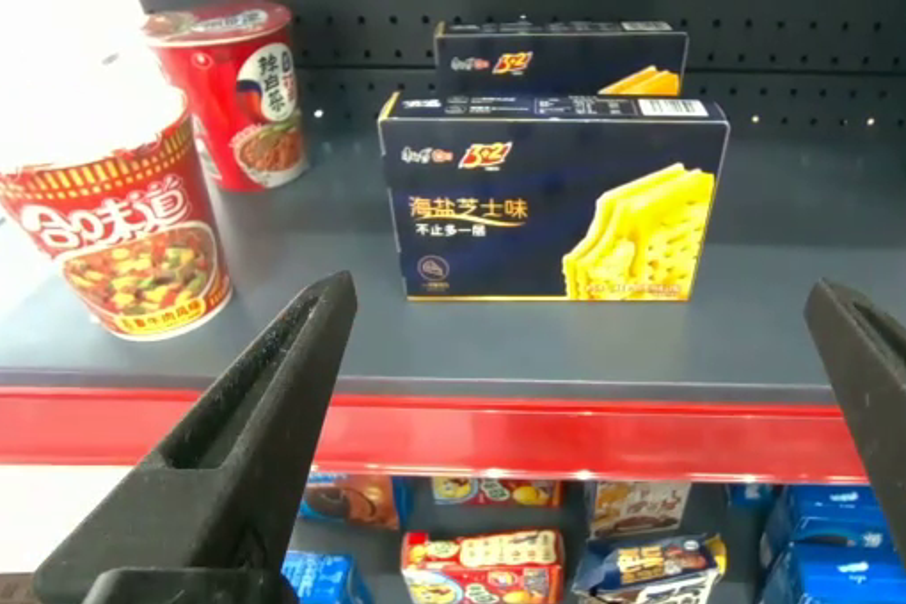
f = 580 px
gripper opening for the blue cracker box near (x=553, y=189): 102 mm
the blue cracker box near (x=553, y=189) length estimate: 156 mm
the red shelf lip near (x=34, y=425) to the blue cracker box near (x=553, y=189) straight line: 283 mm
